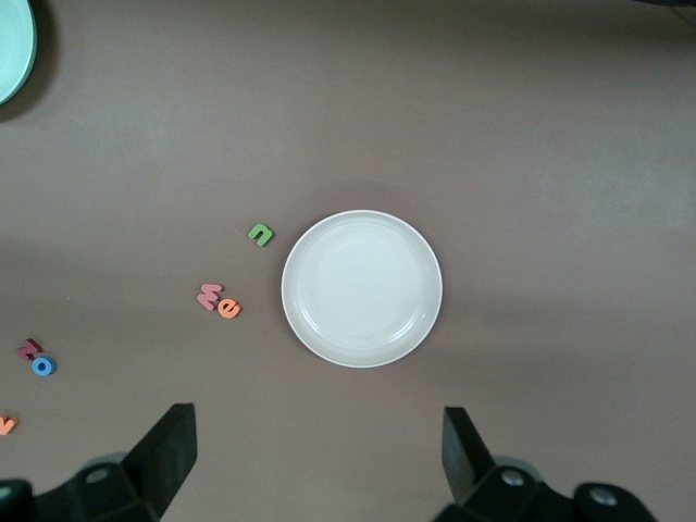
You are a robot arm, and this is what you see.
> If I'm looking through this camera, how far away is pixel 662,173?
525 mm.
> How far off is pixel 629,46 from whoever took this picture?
505 mm.
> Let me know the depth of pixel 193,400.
565 mm.
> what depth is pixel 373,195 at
528 mm.
